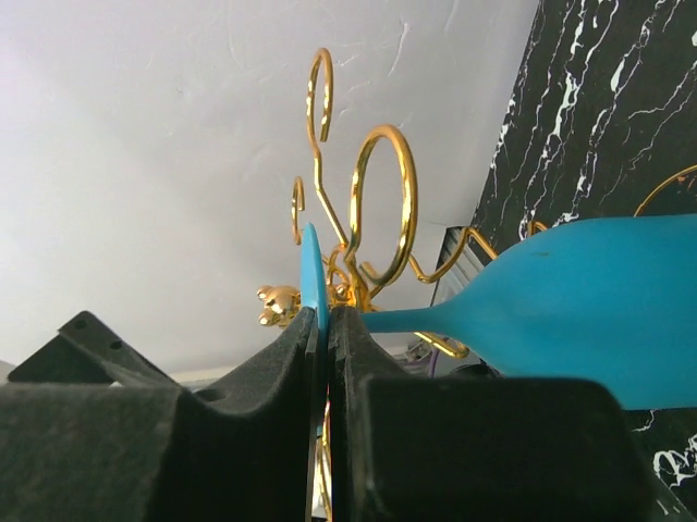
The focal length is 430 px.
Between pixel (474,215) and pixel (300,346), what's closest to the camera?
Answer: Pixel (300,346) is the nearer one.
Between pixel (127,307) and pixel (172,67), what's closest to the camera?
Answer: Pixel (172,67) is the nearer one.
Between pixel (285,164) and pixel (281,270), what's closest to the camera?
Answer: Pixel (285,164) is the nearer one.
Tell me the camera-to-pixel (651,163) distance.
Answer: Roughly 360 mm from the viewpoint.
